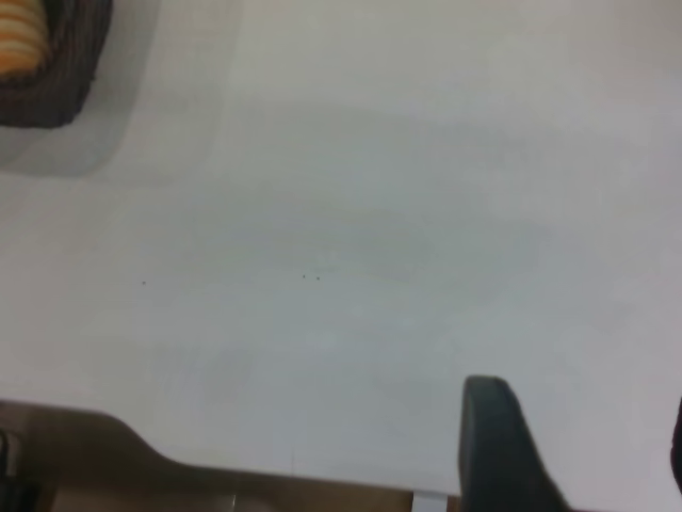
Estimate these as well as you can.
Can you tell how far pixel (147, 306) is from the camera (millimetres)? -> 436
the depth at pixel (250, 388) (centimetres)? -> 41.8
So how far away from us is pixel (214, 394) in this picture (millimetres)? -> 416
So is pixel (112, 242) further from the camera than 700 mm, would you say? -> No.
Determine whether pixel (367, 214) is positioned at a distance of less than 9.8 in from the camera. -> No.
